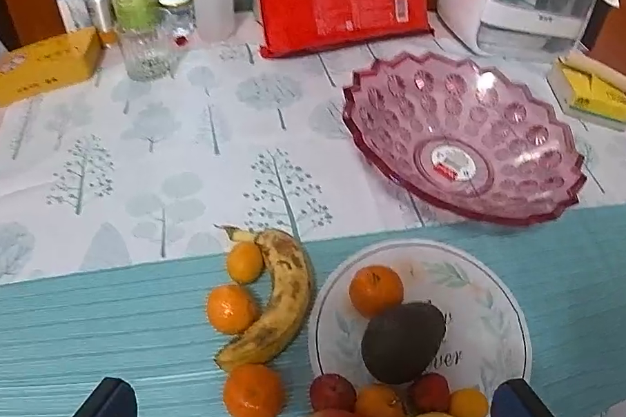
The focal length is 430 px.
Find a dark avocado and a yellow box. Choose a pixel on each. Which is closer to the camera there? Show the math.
Dark avocado: at (401, 341), depth ≈ 30.0 cm
Yellow box: at (60, 60), depth ≈ 50.4 cm
Depths: 30.0 < 50.4
Closer to the camera: dark avocado
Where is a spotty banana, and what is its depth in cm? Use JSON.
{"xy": [263, 341], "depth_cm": 31.8}
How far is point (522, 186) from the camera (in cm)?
42.9
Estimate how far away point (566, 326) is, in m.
0.364
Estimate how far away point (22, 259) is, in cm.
37.5
